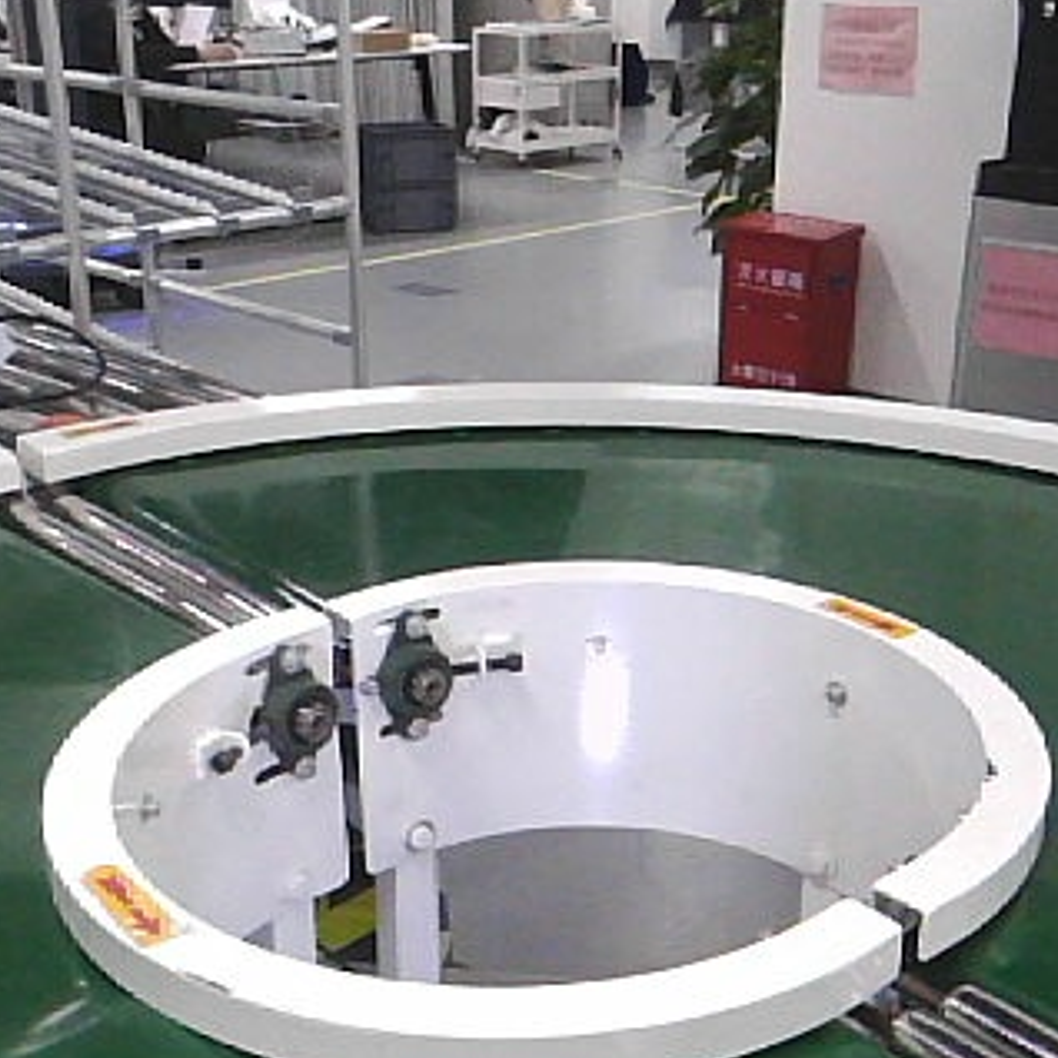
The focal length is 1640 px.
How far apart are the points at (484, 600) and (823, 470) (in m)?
0.584
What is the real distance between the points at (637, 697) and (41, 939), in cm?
56.8
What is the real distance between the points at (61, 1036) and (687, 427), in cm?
112.3
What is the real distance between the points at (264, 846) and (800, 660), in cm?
43.3
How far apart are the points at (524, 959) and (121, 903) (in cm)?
138.2
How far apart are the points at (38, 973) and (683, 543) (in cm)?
78.2
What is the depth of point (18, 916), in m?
0.941
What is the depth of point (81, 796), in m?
0.987
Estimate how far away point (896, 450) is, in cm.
170.6
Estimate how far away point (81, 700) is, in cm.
120.4
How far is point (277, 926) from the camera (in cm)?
127.9
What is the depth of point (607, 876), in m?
2.406
